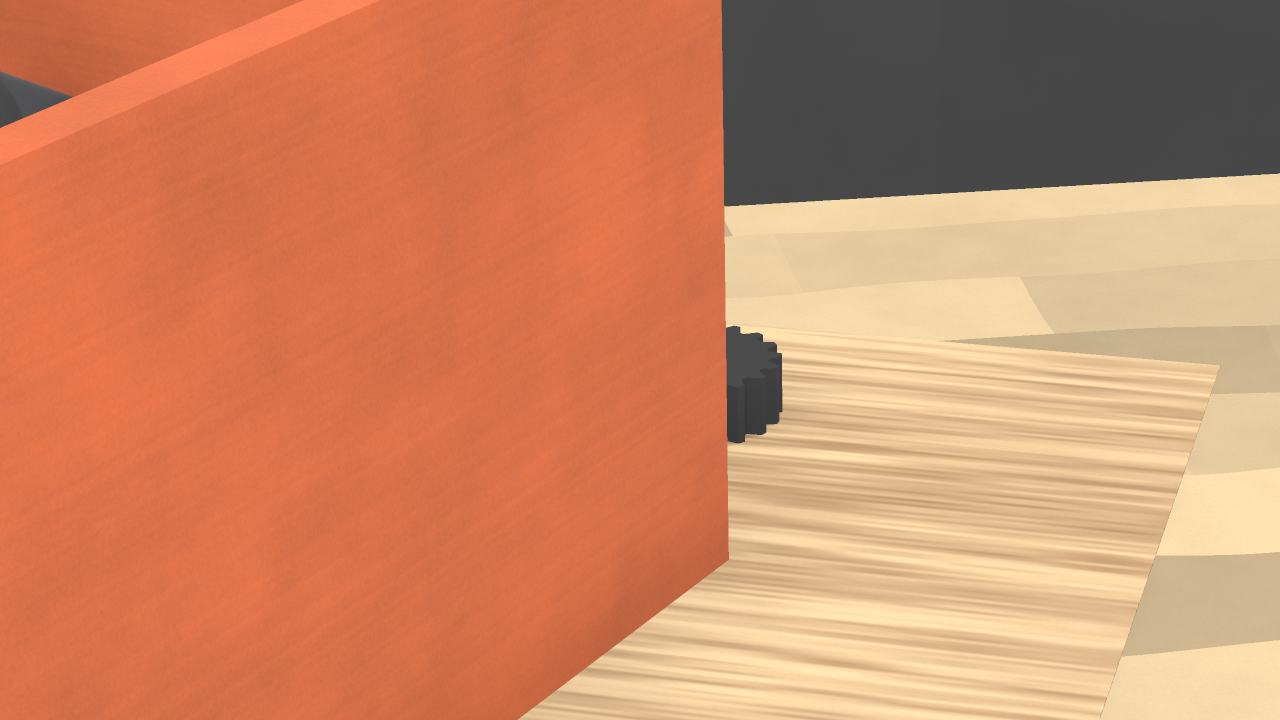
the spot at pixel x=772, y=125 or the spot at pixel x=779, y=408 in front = spot at pixel x=779, y=408
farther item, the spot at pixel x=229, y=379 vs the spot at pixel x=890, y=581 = spot at pixel x=890, y=581
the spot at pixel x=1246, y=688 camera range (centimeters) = 74.6
